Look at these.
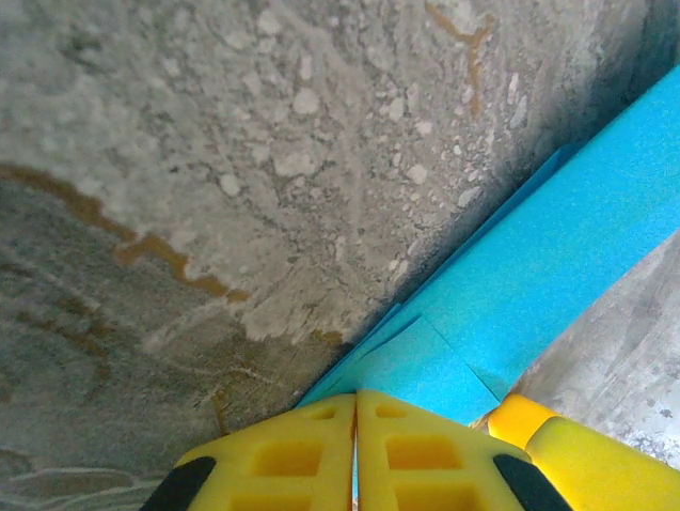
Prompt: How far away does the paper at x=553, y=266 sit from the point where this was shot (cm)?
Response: 10.9

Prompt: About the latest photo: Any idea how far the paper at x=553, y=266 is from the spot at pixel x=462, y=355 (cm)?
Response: 3.3

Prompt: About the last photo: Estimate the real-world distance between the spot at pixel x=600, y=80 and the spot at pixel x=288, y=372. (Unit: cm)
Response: 8.5

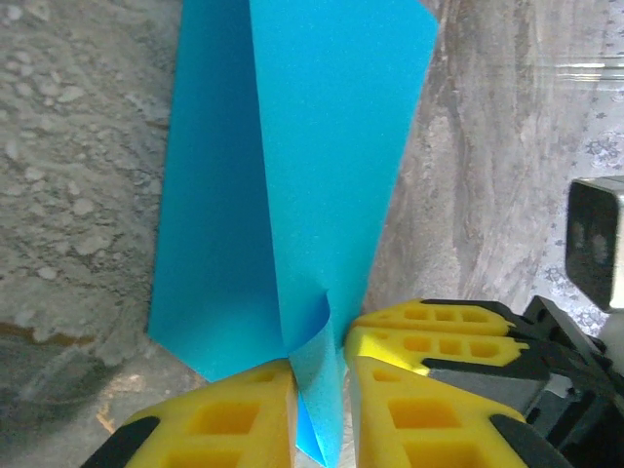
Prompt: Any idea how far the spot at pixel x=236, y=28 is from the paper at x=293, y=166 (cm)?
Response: 3.9

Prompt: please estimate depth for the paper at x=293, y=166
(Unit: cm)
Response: 11.0

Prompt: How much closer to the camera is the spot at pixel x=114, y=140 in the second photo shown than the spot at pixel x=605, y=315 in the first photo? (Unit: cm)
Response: 10.7

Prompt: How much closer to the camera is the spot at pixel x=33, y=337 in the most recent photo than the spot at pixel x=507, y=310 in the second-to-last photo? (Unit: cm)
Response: 3.9

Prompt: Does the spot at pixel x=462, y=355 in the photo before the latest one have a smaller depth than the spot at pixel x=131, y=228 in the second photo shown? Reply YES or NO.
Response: NO

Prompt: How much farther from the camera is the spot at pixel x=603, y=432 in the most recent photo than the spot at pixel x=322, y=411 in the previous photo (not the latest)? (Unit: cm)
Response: 4.7

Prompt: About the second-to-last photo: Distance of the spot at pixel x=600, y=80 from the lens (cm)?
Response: 8.4

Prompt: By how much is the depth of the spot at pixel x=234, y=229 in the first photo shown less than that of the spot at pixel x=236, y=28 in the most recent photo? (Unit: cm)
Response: 2.9

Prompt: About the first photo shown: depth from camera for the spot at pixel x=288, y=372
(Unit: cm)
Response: 7.5

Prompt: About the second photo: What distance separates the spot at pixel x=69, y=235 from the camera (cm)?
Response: 7.0

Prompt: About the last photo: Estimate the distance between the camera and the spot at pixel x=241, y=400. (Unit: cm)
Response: 7.0

